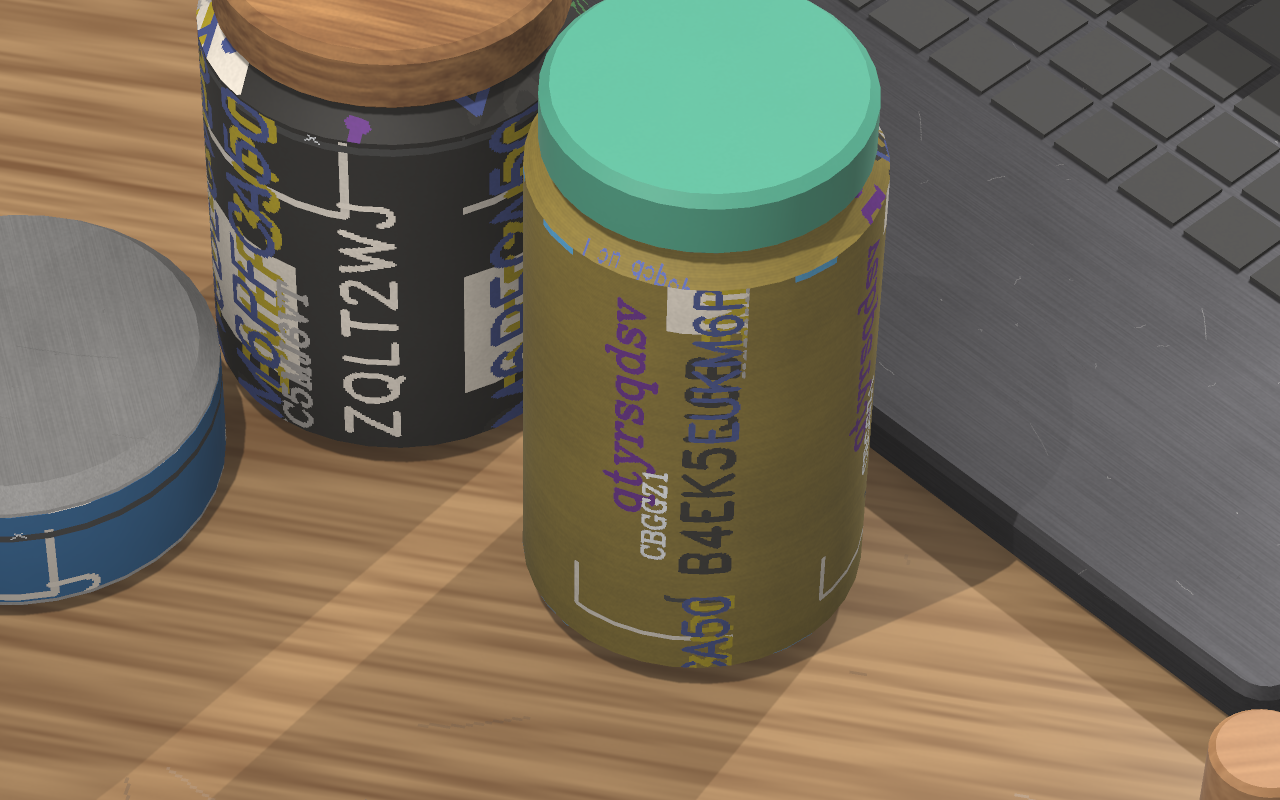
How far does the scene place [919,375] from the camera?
100.4 centimetres

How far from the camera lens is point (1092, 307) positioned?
3.341 feet

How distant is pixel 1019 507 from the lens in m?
0.978

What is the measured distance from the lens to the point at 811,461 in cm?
92.2

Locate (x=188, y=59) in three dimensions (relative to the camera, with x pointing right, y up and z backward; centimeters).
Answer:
(-10.2, 7.7, -108.5)

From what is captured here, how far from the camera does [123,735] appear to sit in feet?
3.109

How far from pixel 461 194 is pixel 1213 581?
0.170m

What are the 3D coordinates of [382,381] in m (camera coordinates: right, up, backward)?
(-0.053, 0.004, -0.981)

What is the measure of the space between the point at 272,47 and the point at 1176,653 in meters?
0.216

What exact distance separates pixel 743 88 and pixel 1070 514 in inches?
5.48

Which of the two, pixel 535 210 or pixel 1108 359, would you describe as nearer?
pixel 535 210

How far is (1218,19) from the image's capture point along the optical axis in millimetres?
1083

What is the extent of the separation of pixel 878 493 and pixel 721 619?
0.217ft

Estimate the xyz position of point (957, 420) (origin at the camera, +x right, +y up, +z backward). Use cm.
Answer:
(6.6, -0.4, -99.5)

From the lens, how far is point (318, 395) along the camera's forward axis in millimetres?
988

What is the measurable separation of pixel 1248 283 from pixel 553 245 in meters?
0.198

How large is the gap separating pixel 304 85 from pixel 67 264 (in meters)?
0.085

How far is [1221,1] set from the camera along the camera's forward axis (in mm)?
1086

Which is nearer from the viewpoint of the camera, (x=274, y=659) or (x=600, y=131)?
(x=600, y=131)

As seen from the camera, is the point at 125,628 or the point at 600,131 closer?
the point at 600,131

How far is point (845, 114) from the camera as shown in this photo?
882mm
